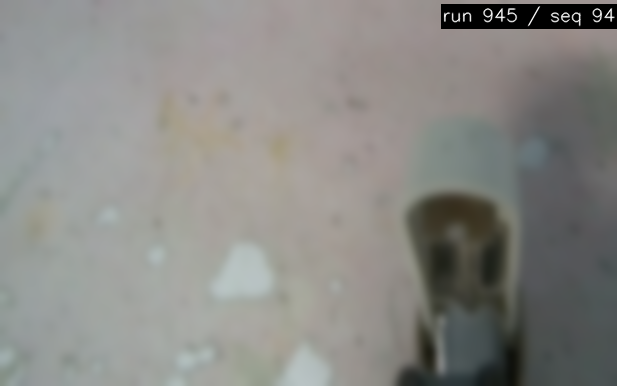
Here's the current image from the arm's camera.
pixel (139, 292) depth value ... 7 inches
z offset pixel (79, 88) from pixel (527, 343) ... 3 inches
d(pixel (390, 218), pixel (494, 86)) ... 2 inches
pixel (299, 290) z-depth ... 6 inches
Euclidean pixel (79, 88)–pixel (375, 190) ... 5 inches
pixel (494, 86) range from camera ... 5 inches
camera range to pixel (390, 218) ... 6 inches
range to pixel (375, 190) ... 6 inches
